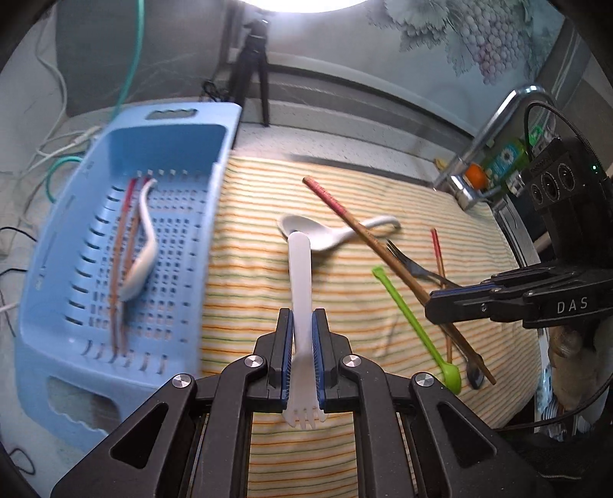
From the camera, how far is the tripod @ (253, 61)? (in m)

Maybe 0.237 m.

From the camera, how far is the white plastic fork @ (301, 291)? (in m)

Maybe 0.128 m.

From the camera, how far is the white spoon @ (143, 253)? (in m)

Maybe 0.186 m.

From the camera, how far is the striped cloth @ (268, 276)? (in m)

Maybe 0.205 m.

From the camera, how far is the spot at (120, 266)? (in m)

Maybe 0.193 m.

